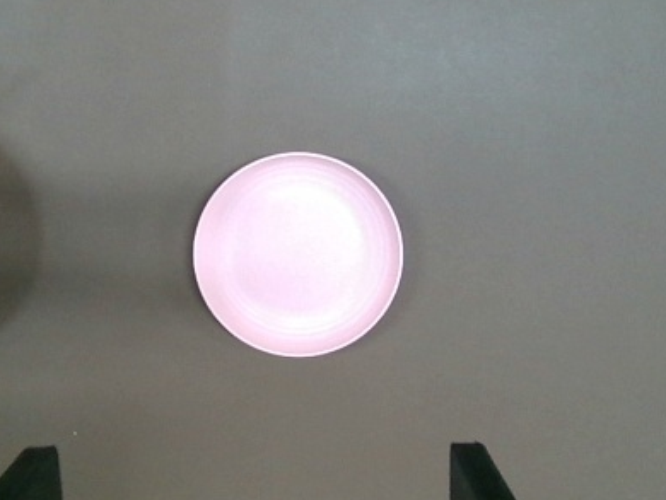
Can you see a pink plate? yes
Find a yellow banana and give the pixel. no yellow banana in this image
